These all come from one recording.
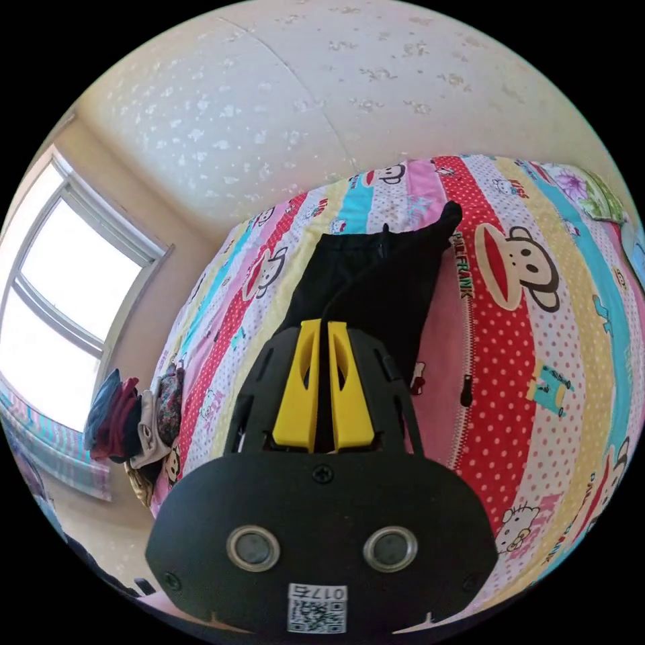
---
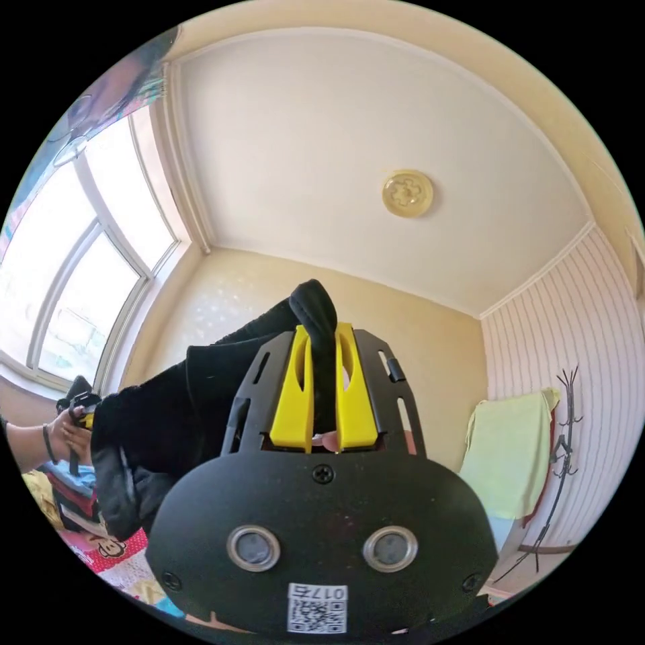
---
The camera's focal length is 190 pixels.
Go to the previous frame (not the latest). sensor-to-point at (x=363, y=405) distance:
7 cm
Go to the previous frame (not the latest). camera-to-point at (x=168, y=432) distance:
39 cm
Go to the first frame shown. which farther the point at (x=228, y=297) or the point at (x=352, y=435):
The point at (x=228, y=297)
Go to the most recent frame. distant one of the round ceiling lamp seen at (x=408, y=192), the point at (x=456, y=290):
The point at (x=456, y=290)
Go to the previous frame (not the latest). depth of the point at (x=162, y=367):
65 cm
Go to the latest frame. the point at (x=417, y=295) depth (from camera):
189 cm
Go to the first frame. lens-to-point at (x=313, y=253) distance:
41 cm
